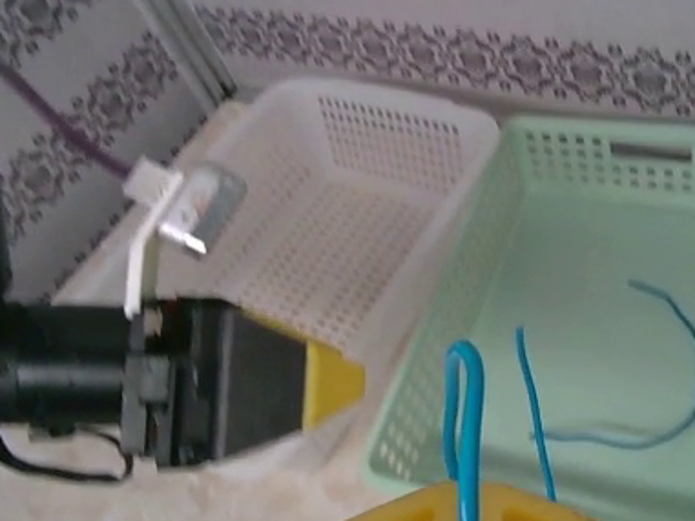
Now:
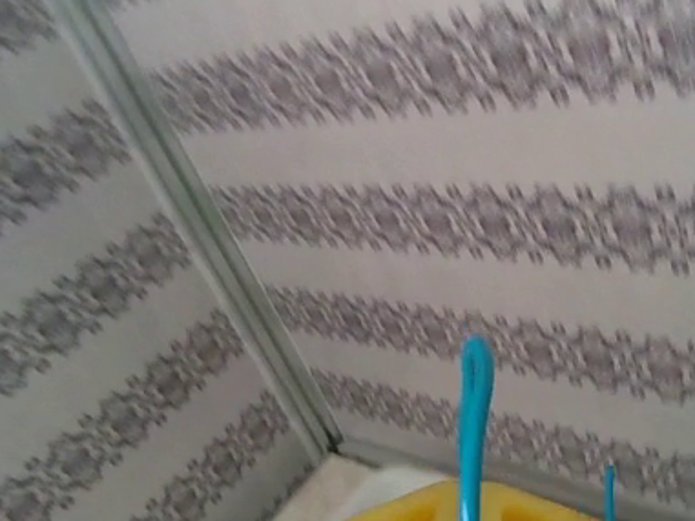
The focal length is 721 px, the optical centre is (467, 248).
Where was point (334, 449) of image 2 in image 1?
[229, 97]
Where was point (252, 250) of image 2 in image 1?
out of view
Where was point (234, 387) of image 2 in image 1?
[111, 22]
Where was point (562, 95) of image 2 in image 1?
out of view
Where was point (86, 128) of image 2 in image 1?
out of view
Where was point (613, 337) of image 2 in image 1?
out of view
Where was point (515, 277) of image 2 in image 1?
out of view
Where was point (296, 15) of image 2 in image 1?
out of view
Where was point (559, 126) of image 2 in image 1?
out of view
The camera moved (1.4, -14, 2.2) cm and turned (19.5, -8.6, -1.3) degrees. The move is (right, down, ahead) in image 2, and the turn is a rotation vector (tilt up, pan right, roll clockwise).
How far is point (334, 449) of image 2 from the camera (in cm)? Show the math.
Match in image 1: (229, 97)
Lens distortion: small
With the camera's turn undone = (229, 97) rotated by (-19.5, 8.6, 1.3) degrees = (348, 343)
Disparity in y = 343 - 449 = -106 px
Pixels from centre = 343 - 248 = 95 px
Depth = (focal length * move down - pixels from centre * move ahead) / disparity = (721 * (-14) - 95 * 2.2) / (-106) = (-10094 - 209) / (-106) = -10303 / (-106) = 97.2 cm
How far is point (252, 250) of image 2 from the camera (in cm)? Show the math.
Match in image 1: out of view, so can't triangulate
Estimated depth ~ 81.9 cm
